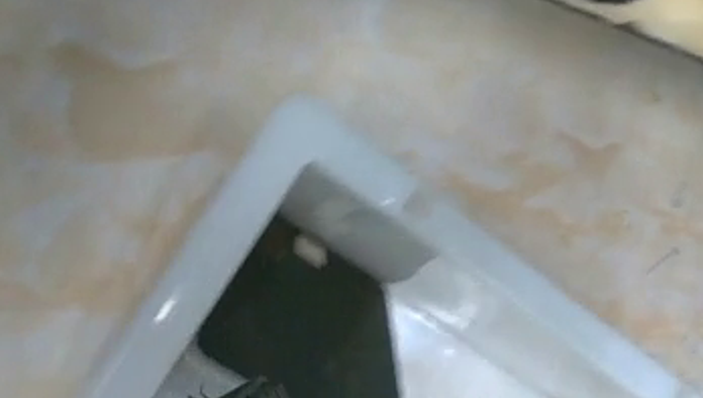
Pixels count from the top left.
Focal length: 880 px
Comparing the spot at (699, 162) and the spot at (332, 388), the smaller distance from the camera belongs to the spot at (332, 388).
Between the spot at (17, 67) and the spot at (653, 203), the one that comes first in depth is the spot at (17, 67).
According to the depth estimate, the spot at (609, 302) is 11.7 inches from the camera.
